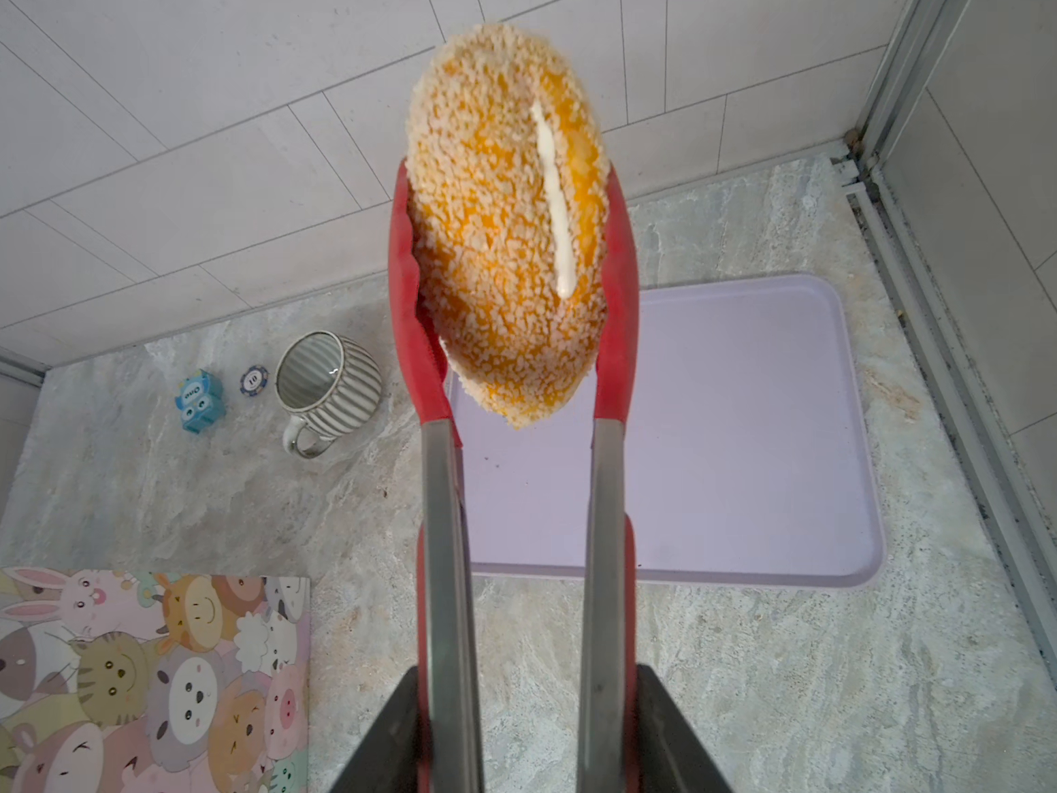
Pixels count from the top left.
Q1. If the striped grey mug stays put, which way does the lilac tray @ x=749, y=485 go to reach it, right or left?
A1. left

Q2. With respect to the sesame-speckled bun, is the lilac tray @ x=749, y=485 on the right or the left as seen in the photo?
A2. right

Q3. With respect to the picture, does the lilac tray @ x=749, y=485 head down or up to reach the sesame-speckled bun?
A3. up

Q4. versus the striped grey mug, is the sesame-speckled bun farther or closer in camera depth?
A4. closer

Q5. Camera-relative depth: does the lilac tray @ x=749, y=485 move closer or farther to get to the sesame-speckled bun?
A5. closer

